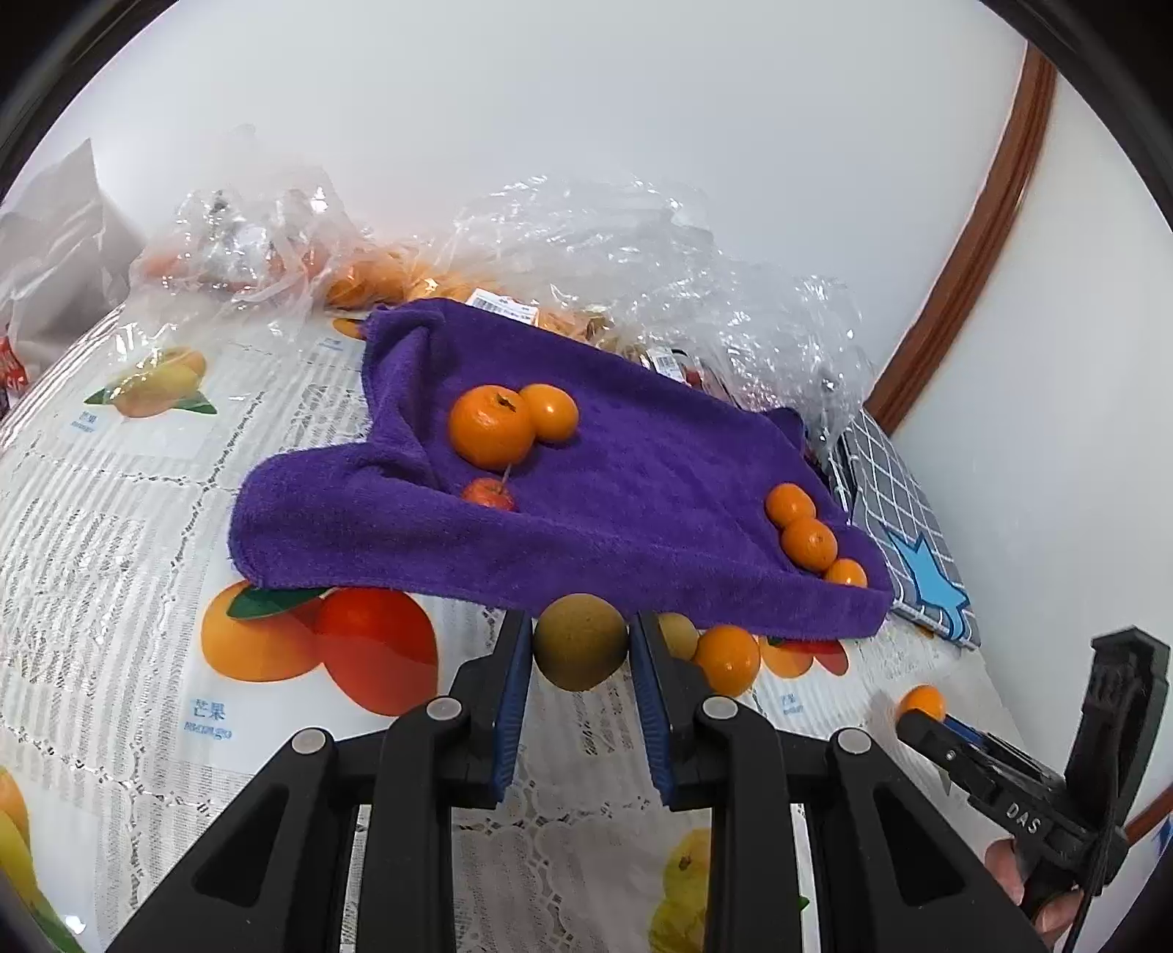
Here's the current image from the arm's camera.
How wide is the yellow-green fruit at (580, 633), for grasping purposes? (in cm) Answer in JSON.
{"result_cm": 3}
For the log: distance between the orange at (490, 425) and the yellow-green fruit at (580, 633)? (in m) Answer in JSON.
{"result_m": 0.12}
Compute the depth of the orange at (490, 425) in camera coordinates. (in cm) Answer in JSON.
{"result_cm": 20}
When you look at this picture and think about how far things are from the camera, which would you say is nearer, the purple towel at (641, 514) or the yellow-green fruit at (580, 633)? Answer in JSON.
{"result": "yellow-green fruit"}
